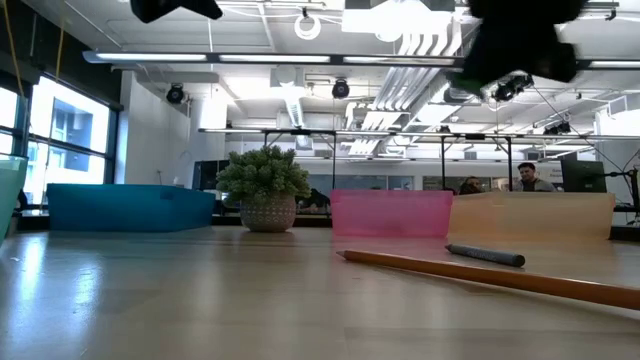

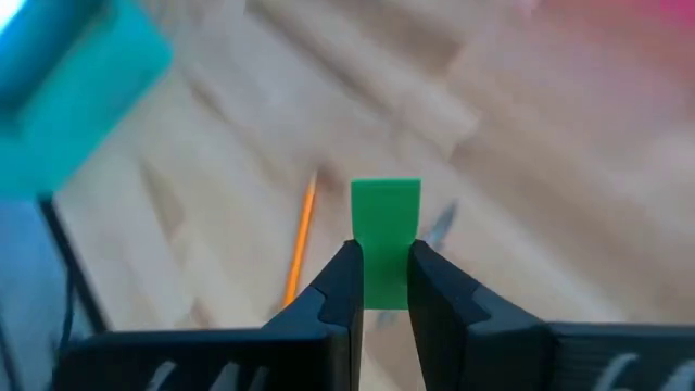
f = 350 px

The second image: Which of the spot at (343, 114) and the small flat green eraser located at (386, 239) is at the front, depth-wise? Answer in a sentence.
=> That would be the small flat green eraser located at (386, 239).
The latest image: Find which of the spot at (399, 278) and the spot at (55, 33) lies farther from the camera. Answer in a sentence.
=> The spot at (55, 33) is further.
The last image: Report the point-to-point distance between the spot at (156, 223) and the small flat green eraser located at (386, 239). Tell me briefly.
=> Around 31.5 cm, point to point.
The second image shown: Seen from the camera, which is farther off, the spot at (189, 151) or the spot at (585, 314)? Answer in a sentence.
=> The spot at (189, 151), it's more distant.
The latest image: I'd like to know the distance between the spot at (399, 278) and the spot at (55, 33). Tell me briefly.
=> Roughly 57.0 cm.
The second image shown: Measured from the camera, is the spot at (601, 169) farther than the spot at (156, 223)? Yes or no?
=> No.
